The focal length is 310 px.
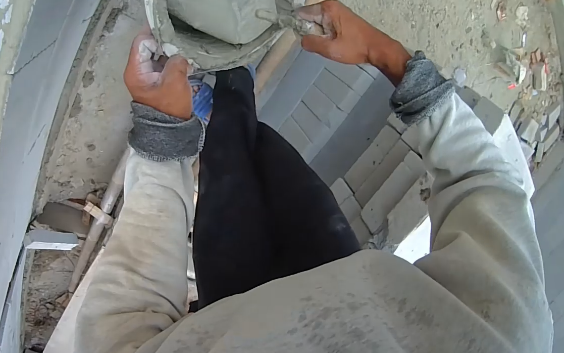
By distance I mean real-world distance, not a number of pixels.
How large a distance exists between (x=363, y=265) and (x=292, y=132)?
86.3 cm

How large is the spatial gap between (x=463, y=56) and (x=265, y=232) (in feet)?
5.949

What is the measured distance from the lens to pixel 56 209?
1177 mm

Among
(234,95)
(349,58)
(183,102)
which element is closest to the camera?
(183,102)

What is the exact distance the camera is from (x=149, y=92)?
11.49 inches

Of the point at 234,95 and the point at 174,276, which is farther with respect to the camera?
the point at 234,95

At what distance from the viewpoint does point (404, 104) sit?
350 mm

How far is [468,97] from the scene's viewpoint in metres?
0.582

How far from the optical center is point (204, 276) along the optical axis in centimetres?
48.8

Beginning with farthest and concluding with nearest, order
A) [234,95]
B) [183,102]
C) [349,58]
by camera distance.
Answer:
[234,95] → [349,58] → [183,102]

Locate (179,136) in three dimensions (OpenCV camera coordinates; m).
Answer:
(-0.106, -0.043, 0.314)

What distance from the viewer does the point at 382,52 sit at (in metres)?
0.338

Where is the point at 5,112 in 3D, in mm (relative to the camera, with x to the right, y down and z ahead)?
(-370, -99, 295)

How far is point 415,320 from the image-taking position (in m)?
0.217

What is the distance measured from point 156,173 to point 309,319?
0.215 metres

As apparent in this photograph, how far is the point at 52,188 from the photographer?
115.3 cm

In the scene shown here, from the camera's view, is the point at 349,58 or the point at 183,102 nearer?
the point at 183,102

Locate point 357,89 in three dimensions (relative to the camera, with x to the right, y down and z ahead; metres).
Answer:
(0.250, -0.278, 0.960)

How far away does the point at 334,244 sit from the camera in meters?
0.506

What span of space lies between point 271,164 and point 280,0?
0.317 metres

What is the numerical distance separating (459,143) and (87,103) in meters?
1.208

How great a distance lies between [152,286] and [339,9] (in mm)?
391
